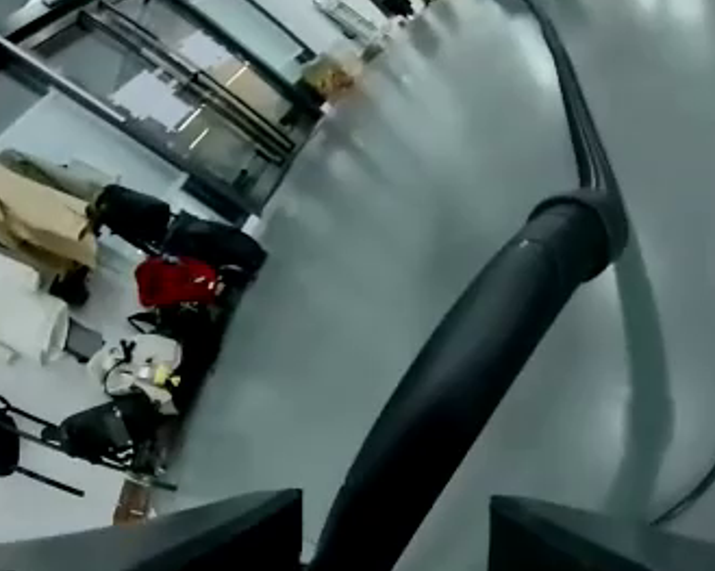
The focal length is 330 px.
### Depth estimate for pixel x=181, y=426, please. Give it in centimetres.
145.4 cm

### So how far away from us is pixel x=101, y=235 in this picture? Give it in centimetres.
153.2 cm

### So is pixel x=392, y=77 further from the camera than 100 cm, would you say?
yes

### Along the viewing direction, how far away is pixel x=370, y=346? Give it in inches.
25.2 in

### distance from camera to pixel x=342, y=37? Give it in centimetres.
402.3 cm

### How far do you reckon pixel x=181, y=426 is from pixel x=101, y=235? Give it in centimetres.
107.3 cm

